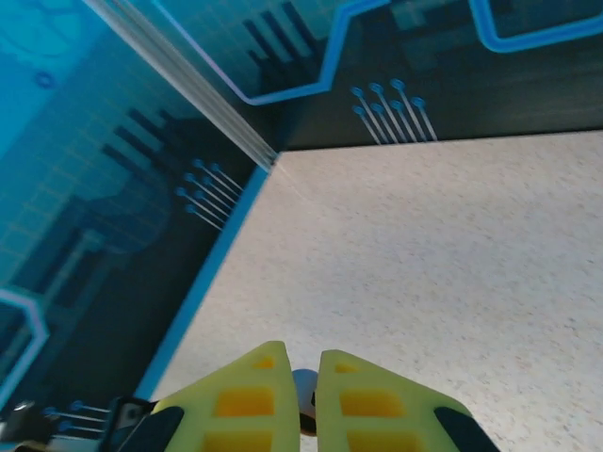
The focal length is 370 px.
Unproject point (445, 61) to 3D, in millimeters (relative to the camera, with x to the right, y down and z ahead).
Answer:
(186, -220, 479)

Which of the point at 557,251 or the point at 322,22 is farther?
the point at 322,22

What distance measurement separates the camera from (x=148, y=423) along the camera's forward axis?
0.06 meters

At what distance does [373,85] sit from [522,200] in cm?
27.3

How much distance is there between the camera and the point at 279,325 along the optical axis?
0.61 metres

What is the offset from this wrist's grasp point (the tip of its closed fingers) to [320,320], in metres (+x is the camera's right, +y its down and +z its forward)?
(0.026, 0.104, 0.472)

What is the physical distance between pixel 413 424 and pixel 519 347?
41.3 centimetres

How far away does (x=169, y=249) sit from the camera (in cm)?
77.7

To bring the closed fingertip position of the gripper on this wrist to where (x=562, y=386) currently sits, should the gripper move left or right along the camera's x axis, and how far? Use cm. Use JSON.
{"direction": "right", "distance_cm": 25.4}

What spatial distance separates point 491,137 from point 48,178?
717 mm

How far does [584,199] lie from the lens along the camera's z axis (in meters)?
0.43

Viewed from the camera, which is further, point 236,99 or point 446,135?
point 236,99

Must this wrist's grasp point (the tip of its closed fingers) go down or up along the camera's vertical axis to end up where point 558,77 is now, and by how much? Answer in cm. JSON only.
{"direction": "up", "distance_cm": 21.5}

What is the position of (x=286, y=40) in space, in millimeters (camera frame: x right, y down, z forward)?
(-25, -293, 567)

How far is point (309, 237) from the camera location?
671 mm

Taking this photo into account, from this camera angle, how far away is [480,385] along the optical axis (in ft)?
1.31

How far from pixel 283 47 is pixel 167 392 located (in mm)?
641

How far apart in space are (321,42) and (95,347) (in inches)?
26.35

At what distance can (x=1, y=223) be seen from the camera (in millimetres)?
573

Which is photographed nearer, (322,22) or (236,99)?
(322,22)

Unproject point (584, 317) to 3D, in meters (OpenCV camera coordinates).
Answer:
(0.291, 0.091, 0.376)

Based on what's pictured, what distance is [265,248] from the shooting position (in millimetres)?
731

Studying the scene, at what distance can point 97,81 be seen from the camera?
64.8 centimetres

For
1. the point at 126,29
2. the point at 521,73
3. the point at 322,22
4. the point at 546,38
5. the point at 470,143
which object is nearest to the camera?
the point at 546,38

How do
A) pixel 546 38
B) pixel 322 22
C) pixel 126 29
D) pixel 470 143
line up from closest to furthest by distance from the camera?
pixel 546 38, pixel 322 22, pixel 470 143, pixel 126 29

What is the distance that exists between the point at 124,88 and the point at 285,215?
38.4 cm

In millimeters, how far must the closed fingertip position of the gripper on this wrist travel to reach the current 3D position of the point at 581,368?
392
